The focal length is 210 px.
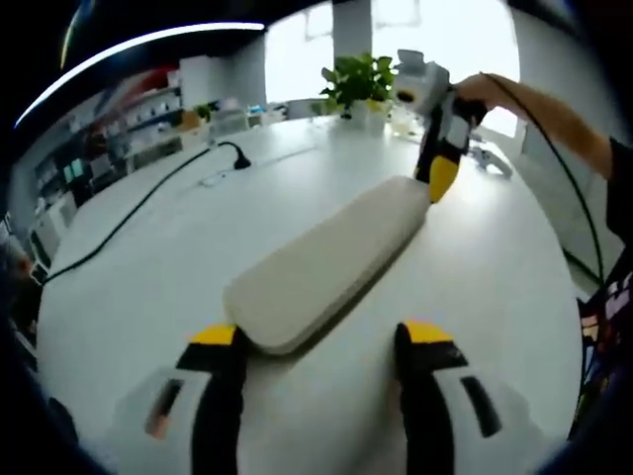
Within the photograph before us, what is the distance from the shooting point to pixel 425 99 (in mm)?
185

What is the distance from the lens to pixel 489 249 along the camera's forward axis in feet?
0.57

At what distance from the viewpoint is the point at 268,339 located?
0.282ft

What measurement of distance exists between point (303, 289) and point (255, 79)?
15.397 ft

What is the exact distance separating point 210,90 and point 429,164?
16.730ft

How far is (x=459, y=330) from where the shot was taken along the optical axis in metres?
0.11

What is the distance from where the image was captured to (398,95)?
207 mm

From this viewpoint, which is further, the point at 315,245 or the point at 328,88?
the point at 328,88

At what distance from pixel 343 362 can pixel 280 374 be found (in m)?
0.04

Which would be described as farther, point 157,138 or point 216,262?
point 157,138

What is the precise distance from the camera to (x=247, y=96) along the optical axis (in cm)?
357.5

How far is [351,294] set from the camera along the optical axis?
0.12 m

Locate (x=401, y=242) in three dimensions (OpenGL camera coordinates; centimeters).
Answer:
(6.7, -0.7, -16.9)

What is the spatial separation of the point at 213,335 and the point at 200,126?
282.8 centimetres

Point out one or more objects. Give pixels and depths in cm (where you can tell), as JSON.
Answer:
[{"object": "black cable", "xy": [145, 199]}, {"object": "white table", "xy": [178, 277], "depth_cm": 15.1}, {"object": "cutlery case", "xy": [331, 260], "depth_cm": 12.7}, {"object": "potted plant", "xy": [358, 84], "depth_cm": 68.6}]

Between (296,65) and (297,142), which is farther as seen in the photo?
(296,65)

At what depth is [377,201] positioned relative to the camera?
186mm

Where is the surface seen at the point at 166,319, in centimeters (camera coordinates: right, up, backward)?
(-12.0, -6.5, -11.6)
